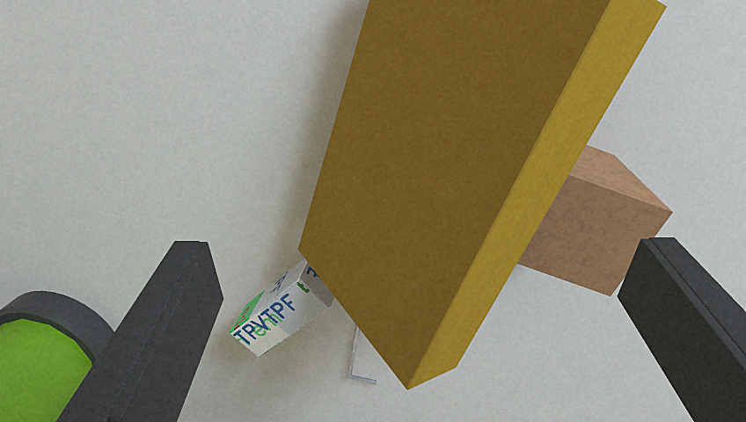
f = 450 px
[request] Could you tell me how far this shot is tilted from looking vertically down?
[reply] Approx. 28 degrees
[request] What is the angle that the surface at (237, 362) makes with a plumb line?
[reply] Approx. 90 degrees
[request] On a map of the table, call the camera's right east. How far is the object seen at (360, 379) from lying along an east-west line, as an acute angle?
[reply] Approx. 81 degrees
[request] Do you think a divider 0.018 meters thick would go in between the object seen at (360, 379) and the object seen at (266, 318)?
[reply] Yep
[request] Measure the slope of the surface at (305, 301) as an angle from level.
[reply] Approx. 0 degrees
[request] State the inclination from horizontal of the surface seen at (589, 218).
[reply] Approx. 0 degrees
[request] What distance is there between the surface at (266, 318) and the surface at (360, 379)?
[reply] Approx. 0.089 meters
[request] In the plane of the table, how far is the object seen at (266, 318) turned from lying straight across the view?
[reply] Approx. 43 degrees
